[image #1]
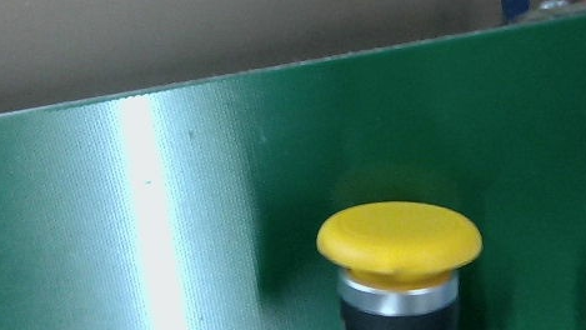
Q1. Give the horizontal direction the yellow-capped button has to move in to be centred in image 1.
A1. left

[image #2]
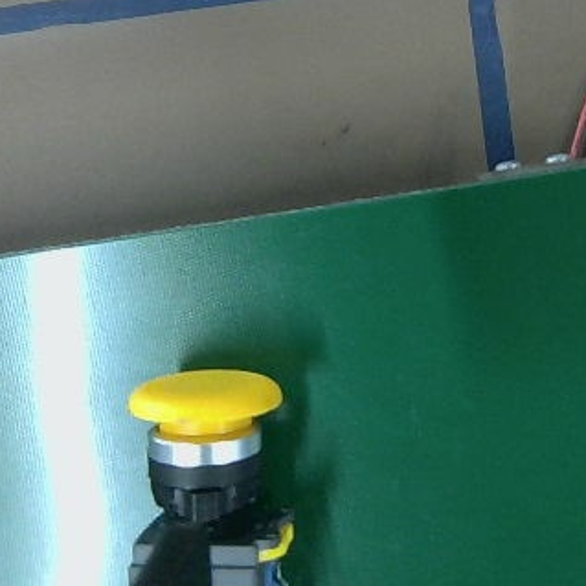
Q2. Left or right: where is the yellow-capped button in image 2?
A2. left

